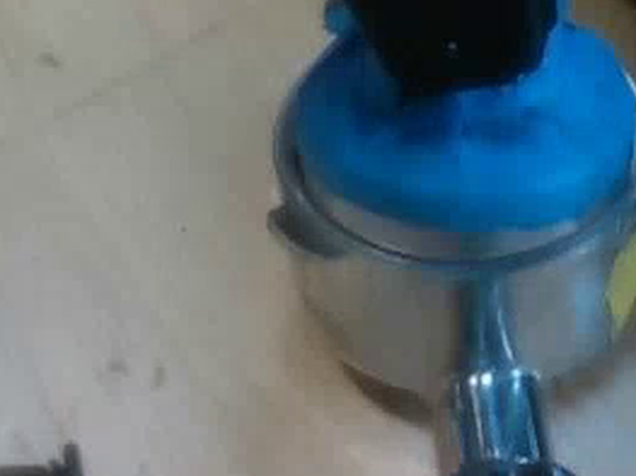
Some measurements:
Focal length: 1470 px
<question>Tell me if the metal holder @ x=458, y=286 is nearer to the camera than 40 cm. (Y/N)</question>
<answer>Y</answer>
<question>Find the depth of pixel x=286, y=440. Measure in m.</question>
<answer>0.242 m</answer>
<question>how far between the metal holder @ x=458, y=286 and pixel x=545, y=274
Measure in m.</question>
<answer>0.013 m</answer>
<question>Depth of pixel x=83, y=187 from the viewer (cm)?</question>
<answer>27.6 cm</answer>
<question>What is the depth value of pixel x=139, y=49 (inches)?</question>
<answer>11.8 in</answer>
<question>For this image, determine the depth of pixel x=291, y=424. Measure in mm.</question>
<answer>244 mm</answer>
